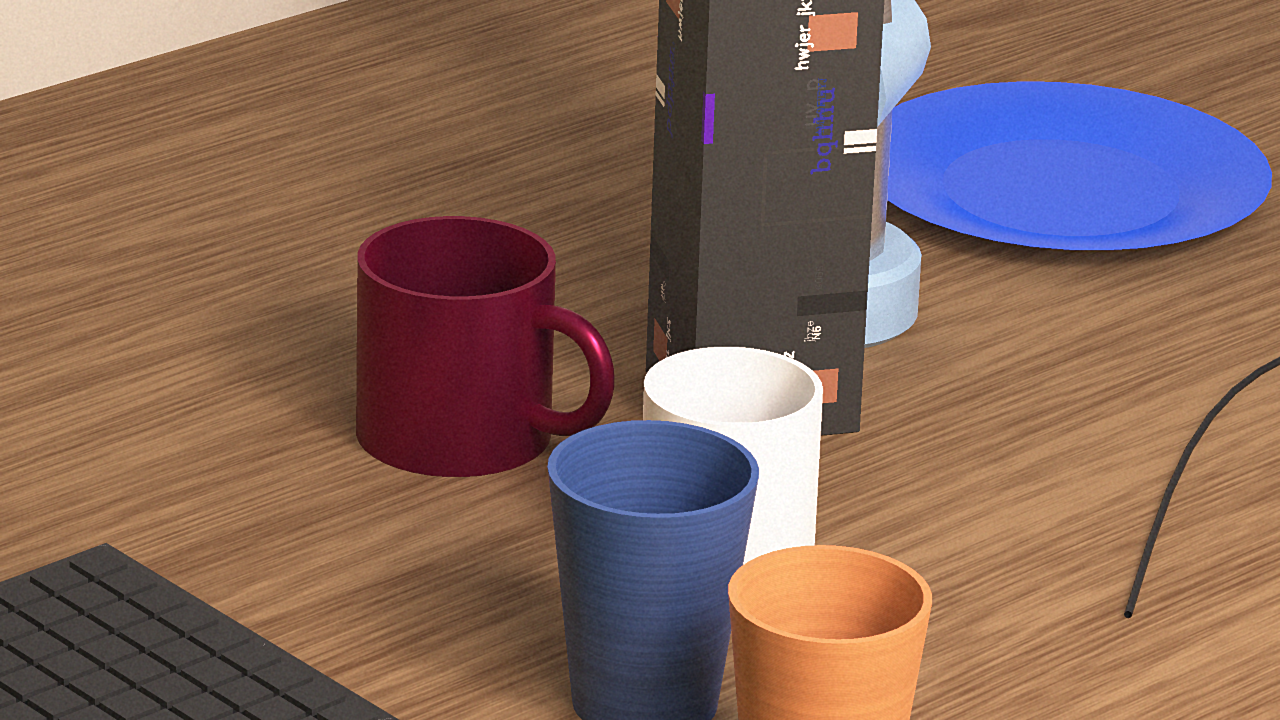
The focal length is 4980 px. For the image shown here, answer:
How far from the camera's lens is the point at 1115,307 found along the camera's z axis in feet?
7.278

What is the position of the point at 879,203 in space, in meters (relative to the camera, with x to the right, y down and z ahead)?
(0.104, -0.068, 2.164)

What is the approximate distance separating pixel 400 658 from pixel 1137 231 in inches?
20.15

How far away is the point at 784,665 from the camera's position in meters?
1.743

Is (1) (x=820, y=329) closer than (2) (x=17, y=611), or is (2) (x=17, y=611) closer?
(2) (x=17, y=611)

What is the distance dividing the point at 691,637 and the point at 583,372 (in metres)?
0.317

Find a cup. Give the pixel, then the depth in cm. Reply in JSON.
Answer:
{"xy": [649, 564], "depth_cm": 182.1}

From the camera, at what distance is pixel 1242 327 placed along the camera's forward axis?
2.204m

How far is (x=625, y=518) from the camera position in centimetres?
181.2

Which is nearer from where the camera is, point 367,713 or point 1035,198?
point 367,713

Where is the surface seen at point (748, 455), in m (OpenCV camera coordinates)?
(0.040, 0.036, 1.856)

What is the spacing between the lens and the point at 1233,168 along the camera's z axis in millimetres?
2329

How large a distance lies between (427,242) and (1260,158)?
454mm

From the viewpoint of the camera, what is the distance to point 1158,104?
2389mm

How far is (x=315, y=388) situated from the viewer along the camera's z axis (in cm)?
212.0

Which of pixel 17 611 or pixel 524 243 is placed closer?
pixel 17 611

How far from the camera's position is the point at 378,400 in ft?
6.727

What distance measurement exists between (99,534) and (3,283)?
0.791 ft

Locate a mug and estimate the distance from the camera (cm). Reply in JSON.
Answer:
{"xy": [464, 348], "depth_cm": 202.5}
